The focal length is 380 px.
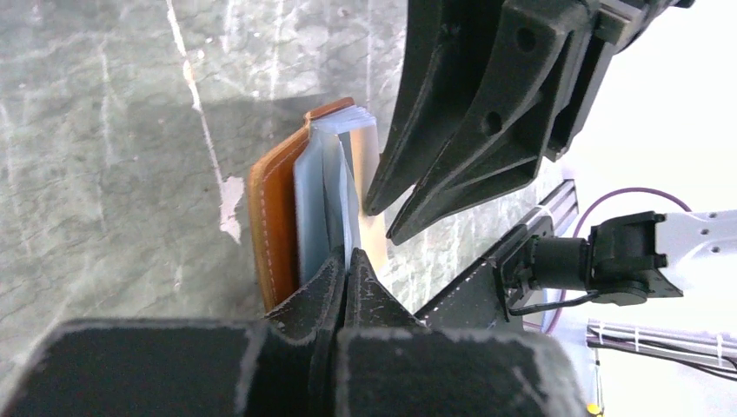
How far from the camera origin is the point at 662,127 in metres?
0.58

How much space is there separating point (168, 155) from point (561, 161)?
63.9 centimetres

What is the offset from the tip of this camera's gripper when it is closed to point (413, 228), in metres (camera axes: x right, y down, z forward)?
(0.029, -0.009, 0.036)

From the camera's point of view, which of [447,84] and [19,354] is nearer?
[19,354]

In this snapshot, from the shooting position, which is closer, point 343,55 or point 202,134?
point 202,134

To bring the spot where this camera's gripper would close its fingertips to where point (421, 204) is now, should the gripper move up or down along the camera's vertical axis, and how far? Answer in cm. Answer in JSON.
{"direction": "up", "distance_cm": 2.0}

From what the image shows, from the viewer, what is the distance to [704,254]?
0.32m

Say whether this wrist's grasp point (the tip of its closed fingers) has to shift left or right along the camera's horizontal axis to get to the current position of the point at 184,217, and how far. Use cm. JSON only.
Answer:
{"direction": "left", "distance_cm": 7.6}

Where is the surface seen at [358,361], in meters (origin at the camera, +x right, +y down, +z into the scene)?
(-0.001, 0.013, 0.032)

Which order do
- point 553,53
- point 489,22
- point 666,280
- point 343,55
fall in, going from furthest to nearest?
point 666,280 → point 343,55 → point 489,22 → point 553,53

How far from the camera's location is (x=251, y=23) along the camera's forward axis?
0.20 m

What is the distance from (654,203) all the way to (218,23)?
0.70m

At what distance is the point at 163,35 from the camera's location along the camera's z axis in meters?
0.16

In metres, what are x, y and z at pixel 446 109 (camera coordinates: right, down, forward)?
(0.038, -0.049, 0.181)

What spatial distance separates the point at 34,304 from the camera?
0.13 m

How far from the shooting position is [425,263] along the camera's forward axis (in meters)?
0.31

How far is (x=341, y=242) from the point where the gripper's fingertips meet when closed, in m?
0.01

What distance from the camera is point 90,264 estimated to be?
0.14 m

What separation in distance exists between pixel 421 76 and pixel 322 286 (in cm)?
10.5

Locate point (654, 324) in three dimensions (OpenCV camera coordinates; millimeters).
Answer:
(511, 202, 659)

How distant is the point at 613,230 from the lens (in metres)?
0.40

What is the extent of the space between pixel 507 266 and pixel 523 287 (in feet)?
0.12

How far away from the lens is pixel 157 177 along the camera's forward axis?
0.16 m

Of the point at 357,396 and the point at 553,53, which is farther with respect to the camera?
the point at 553,53

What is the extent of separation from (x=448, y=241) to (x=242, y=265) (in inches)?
7.97

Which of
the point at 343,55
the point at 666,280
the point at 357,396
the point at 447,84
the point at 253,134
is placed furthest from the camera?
the point at 666,280

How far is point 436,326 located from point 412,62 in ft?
0.74
